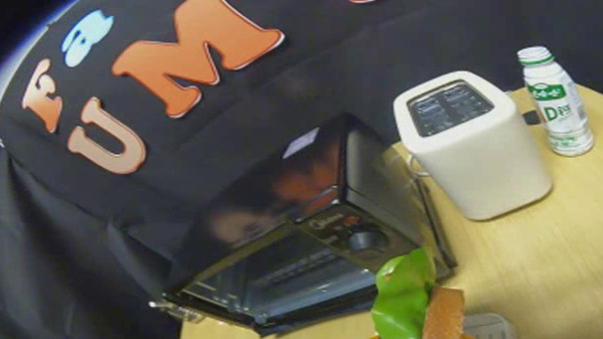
<question>Let me know the depth of the white toaster seen at 475,145.
(A) 28 cm (B) 61 cm</question>
<answer>(A)</answer>
<question>Let me know the depth of the food seen at 420,333.
(A) 10 cm (B) 18 cm</question>
<answer>(A)</answer>
<question>Let me know the depth of the surface at 376,181.
(A) 16 cm (B) 32 cm (C) 64 cm (D) 8 cm</question>
<answer>(B)</answer>
<question>Let me know the depth of the surface at 359,304.
(A) 37 cm (B) 71 cm</question>
<answer>(A)</answer>
